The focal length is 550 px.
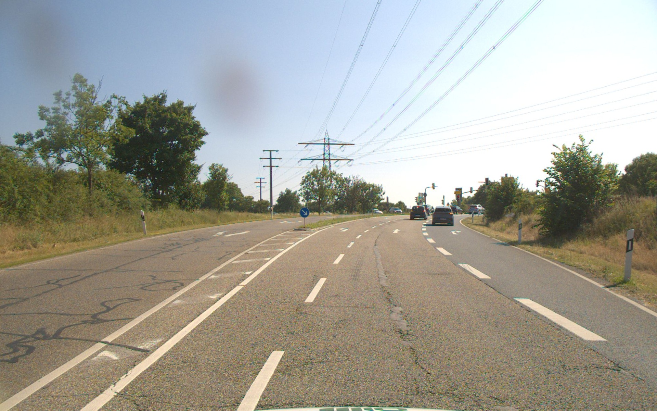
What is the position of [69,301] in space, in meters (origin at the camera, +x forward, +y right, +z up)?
(8.63, -4.12, -1.48)

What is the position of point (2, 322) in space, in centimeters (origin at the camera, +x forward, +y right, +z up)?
(714, -429, -148)

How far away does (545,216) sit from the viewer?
27.2 m

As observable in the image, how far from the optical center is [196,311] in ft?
26.2

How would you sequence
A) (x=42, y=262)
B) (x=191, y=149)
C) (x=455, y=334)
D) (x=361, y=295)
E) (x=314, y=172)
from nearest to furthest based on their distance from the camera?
(x=455, y=334)
(x=361, y=295)
(x=42, y=262)
(x=191, y=149)
(x=314, y=172)

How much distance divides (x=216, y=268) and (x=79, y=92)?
17100 millimetres

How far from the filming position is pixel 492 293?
1012 centimetres

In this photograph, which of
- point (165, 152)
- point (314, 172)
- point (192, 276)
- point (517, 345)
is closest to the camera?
point (517, 345)

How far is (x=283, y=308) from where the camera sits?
825 cm

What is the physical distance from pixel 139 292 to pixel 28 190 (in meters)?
13.8

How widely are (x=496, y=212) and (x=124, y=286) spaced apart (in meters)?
43.8

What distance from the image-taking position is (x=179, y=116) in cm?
3953

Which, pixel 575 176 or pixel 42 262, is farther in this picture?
pixel 575 176

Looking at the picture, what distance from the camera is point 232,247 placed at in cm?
1989

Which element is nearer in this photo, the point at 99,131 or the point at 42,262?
the point at 42,262

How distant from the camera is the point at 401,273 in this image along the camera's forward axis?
42.0 feet

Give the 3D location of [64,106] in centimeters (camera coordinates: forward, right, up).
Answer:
(2830, -1379, 465)

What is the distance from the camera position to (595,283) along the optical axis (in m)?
11.7

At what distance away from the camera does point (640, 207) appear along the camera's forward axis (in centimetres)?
2233

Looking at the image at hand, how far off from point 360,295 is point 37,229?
54.3 feet

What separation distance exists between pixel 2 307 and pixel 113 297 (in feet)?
5.29

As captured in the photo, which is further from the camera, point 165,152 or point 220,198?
point 220,198

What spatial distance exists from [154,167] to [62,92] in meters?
15.5
